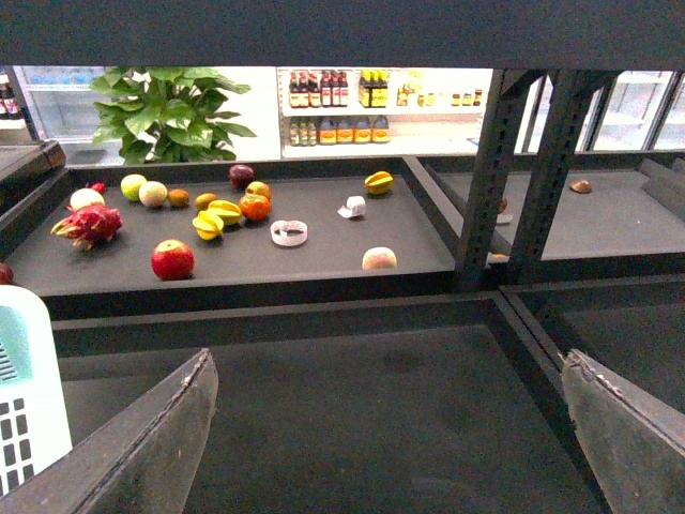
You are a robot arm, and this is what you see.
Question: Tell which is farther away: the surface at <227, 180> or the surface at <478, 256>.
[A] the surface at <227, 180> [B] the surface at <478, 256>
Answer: [A] the surface at <227, 180>

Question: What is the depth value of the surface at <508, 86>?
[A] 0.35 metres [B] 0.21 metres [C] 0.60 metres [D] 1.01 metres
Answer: [C] 0.60 metres

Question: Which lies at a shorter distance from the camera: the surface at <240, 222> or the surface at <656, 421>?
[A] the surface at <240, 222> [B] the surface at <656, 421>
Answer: [B] the surface at <656, 421>

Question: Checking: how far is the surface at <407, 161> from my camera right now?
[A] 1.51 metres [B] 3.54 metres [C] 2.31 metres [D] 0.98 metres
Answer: [A] 1.51 metres

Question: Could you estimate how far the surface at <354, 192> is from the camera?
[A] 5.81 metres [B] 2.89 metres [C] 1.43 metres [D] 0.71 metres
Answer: [C] 1.43 metres

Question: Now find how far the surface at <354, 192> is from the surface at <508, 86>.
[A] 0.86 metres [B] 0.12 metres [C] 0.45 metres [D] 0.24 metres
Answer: [A] 0.86 metres

